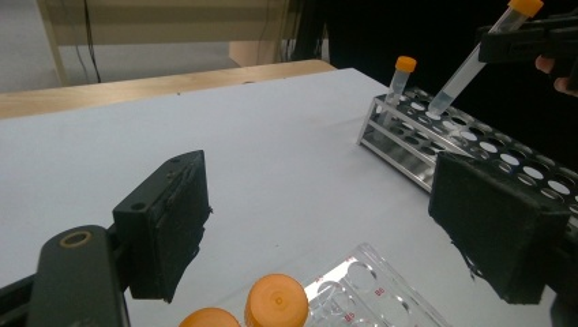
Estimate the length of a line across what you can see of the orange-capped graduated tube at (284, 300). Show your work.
True size ≈ 2.0 cm
Opposite edges: (247, 300), (307, 300)
Apparent size = 307 - 247 = 60 px
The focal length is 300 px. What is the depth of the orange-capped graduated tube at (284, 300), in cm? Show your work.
Depth = focal length * true size / apparent size = 300 * 2.0 / 60 = 10.0 cm
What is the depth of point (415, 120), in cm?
34.0
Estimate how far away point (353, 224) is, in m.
0.30
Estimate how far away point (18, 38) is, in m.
2.00
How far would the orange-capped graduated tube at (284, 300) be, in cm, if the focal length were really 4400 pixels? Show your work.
Depth = focal length * true size / apparent size = 4400 * 2.0 / 60 = 146.7 cm
